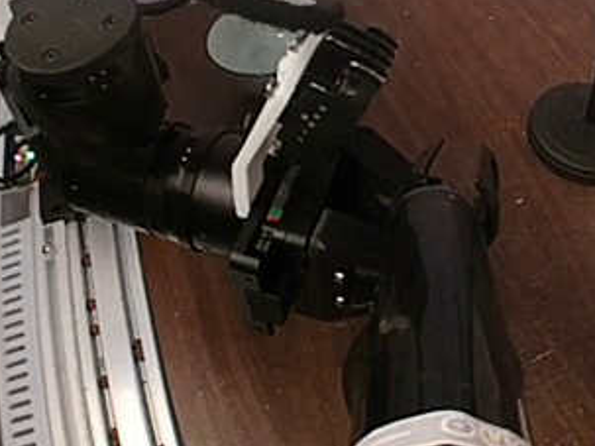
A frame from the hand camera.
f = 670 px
- Tell me the distance from the viewpoint to the spot at pixel (421,413). Measure in centimeters. Digits only.
= 9.6
- how far apart the spot at pixel (14,366) and the spot at pixel (350,333)
Measure in centimeters. Digits only.
= 25.0
- Work out whether the spot at pixel (14,366) or the spot at pixel (44,118) is the more distant one.
= spot at pixel (14,366)
- The spot at pixel (360,67) closer than the spot at pixel (236,209)? Yes or no?
= yes
